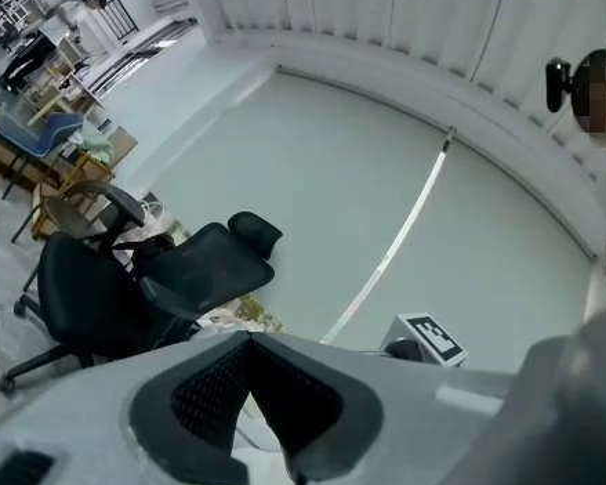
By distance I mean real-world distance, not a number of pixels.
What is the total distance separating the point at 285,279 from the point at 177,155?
143.0 cm

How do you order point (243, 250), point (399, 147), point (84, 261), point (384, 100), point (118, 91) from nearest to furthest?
point (84, 261) < point (243, 250) < point (399, 147) < point (384, 100) < point (118, 91)

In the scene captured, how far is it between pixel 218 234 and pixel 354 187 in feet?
2.912

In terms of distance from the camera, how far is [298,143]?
58.22 inches

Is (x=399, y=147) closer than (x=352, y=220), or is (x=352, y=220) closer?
(x=352, y=220)

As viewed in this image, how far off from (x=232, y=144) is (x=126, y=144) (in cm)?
108.2

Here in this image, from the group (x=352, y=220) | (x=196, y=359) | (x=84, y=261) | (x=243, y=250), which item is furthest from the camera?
(x=352, y=220)

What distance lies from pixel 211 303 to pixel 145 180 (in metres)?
1.350

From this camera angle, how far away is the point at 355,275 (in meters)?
1.162

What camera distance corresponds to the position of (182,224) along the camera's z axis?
130.0 cm

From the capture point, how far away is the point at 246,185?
4.516 feet

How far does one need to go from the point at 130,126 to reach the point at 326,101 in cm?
196.3

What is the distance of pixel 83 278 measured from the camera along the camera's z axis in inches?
17.19

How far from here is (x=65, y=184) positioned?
2.303ft

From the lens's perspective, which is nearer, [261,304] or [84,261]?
[84,261]

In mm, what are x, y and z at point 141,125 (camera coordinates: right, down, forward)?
(-1520, -1168, 1453)

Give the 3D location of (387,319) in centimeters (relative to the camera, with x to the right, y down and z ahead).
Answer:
(44.9, 40.0, 108.2)

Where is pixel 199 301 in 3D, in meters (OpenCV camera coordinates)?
(-0.416, 0.255, 0.776)

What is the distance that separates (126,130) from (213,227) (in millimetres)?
1661

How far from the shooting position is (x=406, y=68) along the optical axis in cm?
131.7

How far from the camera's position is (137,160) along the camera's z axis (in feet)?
4.238

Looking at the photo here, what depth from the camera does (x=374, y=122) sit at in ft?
4.985

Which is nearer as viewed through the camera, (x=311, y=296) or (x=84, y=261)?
(x=84, y=261)
